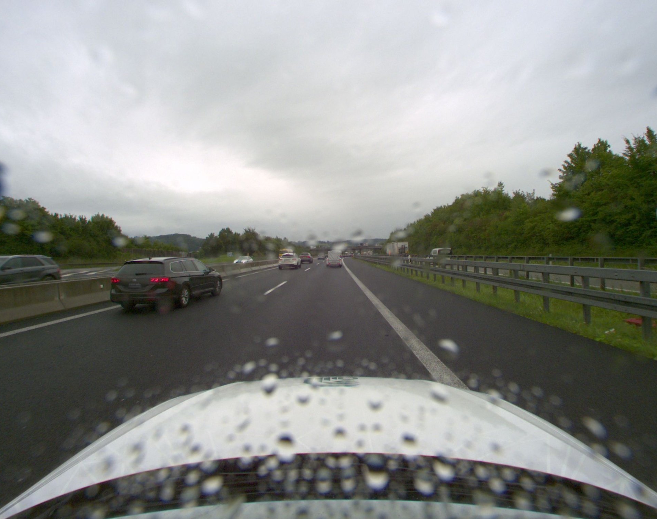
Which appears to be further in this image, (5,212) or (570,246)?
(5,212)

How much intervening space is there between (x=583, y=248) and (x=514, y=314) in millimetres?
28240

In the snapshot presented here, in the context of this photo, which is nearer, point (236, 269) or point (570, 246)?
point (236, 269)

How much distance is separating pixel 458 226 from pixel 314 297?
56.1 m

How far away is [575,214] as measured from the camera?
31.2 metres

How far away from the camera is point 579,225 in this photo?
98.1 feet

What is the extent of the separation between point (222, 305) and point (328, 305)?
3.14 metres

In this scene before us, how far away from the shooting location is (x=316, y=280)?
18980 millimetres

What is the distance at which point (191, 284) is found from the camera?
32.7 feet

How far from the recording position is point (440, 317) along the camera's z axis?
7747 millimetres

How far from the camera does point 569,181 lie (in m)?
37.1

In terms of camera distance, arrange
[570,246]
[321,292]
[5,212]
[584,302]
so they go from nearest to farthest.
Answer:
[584,302]
[321,292]
[570,246]
[5,212]

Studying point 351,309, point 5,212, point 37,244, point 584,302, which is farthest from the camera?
point 37,244

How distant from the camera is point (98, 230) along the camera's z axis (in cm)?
7528

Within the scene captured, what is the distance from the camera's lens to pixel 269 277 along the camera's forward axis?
21.4 m

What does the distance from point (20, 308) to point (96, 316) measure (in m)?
1.71

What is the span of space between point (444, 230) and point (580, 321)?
67452 mm

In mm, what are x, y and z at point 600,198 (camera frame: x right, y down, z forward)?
(22502, -5008, 27544)

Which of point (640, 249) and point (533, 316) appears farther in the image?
point (640, 249)

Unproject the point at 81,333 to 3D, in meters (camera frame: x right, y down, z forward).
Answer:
(-4.89, 1.43, 6.57)

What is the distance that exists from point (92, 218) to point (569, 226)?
3508 inches

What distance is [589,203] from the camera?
28811 mm

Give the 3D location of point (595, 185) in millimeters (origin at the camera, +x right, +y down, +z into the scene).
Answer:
(24205, -6613, 30136)
